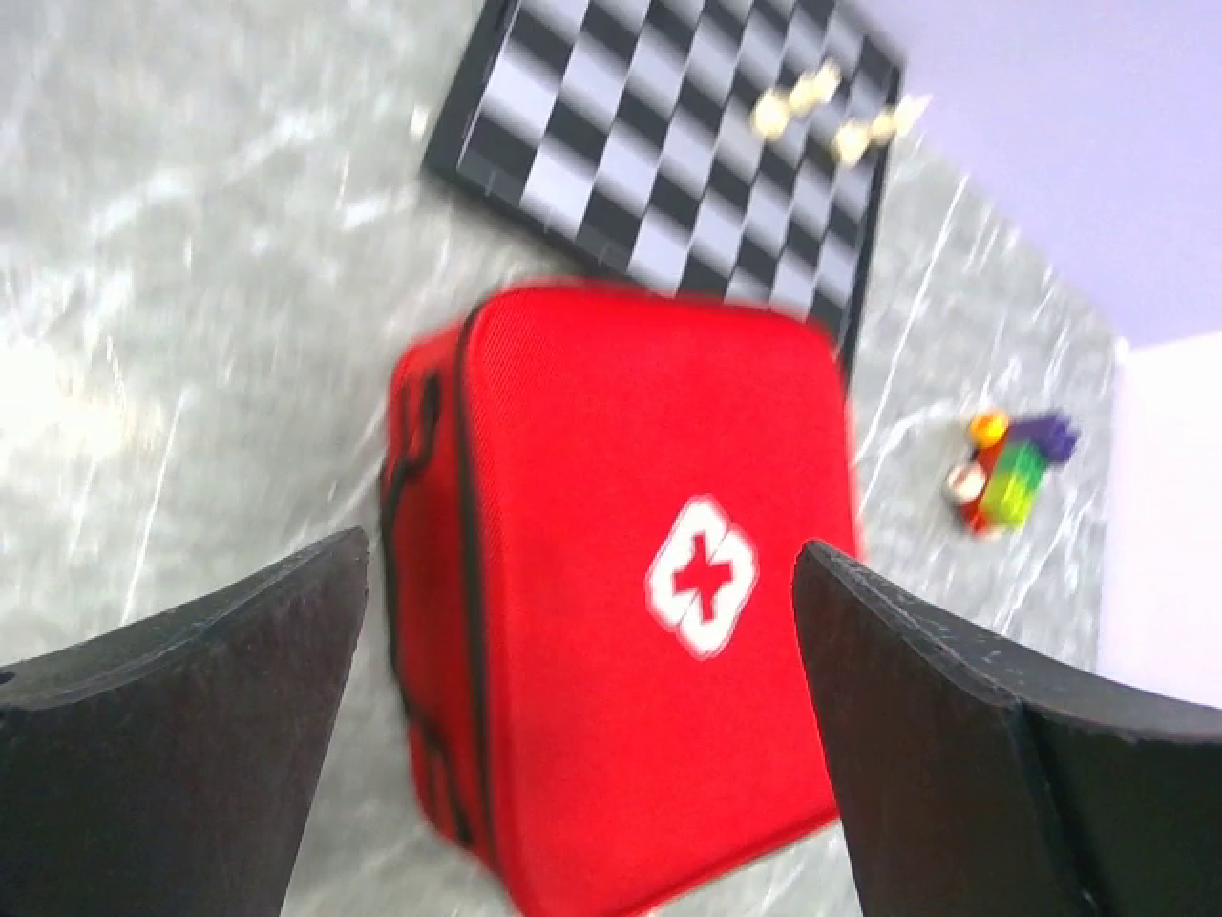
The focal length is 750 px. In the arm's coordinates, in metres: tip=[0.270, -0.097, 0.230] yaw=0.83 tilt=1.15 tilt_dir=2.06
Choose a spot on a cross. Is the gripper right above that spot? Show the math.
Cross: at (707, 577)
Where the gripper would land: (300, 564)
Error right in the image ≈ 0.148 m
Error up in the image ≈ -0.004 m
Image right, in the arm's axes = (cos(yaw), sin(yaw)) = (cos(0.83), sin(0.83)) = (0.675, 0.738)
Image up, in the arm's axes = (-sin(yaw), cos(yaw)) = (-0.738, 0.675)
Move = error right × image right + error up × image up = 0.148 × (0.675, 0.738) + (-0.004) × (-0.738, 0.675) = (0.103, 0.107) m
New position = tip + move = (0.270, -0.097) + (0.103, 0.107) = (0.373, 0.010) m
Length of the move = √(0.103² + 0.107²) = 0.149 m
Lined up (within 0.02 m)? 0.149 ≥ 0.02, so no
